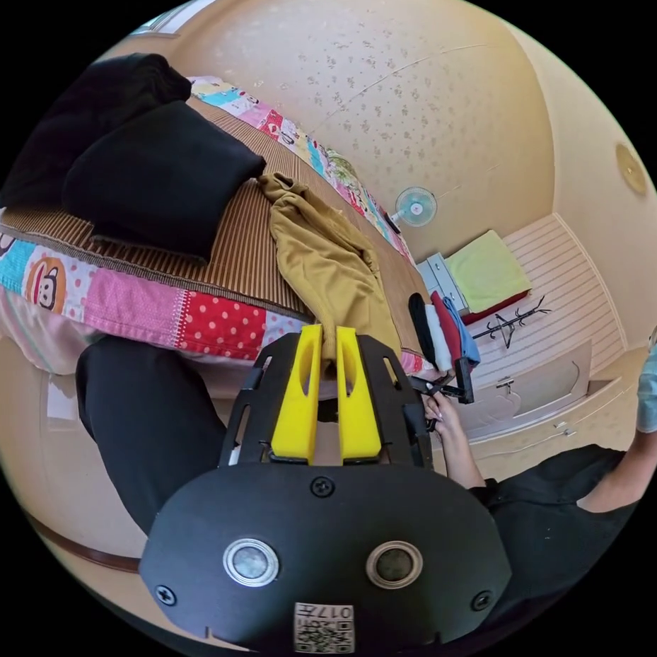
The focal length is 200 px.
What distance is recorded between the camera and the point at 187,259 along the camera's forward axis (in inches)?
9.19

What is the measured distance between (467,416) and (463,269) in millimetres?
1987

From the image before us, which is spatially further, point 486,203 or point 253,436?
point 486,203

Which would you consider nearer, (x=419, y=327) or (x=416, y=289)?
(x=419, y=327)

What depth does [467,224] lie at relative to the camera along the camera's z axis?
6.719 ft

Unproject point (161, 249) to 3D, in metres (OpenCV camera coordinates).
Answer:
(-0.219, -0.103, 0.194)

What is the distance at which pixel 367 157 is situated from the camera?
139.3cm

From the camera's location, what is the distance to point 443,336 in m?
0.896

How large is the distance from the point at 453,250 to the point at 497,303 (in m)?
1.013

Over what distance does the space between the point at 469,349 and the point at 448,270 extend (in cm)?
198.6

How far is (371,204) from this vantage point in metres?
1.570

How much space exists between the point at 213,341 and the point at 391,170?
6.984 ft

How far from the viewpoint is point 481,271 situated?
84.08 inches

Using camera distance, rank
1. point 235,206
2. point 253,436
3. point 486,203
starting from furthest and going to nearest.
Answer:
point 486,203
point 235,206
point 253,436

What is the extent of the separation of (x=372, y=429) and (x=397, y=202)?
6.942 feet

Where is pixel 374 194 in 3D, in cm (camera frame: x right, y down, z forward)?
(46.6, -137.8, 174.1)

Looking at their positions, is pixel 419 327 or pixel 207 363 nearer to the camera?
pixel 207 363

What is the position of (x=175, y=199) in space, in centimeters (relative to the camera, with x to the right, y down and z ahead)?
(-17.2, -14.5, 15.6)

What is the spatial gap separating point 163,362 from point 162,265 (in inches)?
5.27

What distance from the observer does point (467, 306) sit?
7.109 feet

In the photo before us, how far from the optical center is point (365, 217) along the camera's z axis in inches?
46.03

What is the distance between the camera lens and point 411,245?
7.815 ft

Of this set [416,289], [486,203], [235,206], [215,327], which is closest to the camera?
[215,327]
